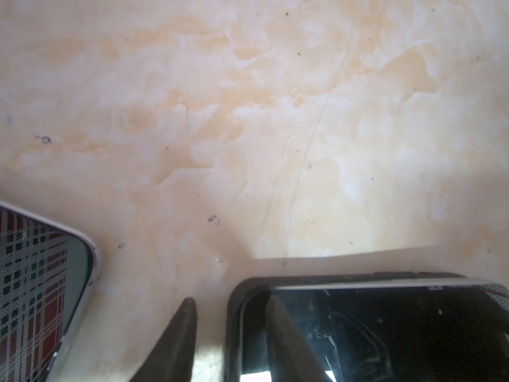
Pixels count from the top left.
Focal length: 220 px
Which one is the hand closer to, the black case at (232, 330) or the silver-edged phone at (400, 330)?
A) the black case
B) the silver-edged phone
-> A
